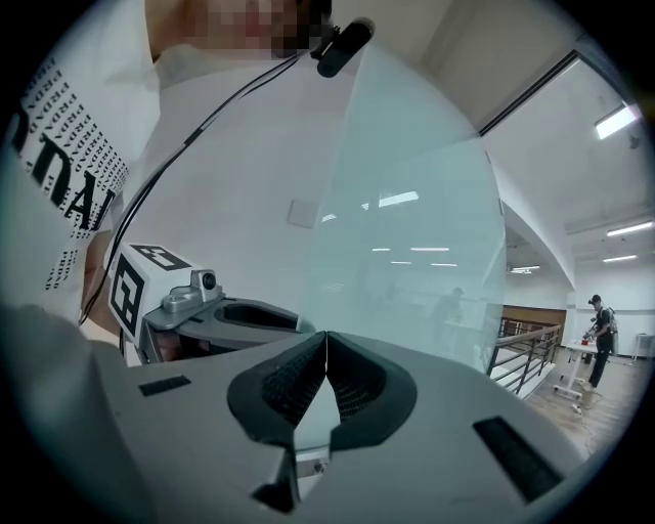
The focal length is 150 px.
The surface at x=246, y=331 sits 10.2cm from the camera.
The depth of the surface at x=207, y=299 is 12.5cm.
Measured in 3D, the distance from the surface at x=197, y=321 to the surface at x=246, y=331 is 4.2cm.
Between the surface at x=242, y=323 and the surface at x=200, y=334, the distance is 3.4cm.
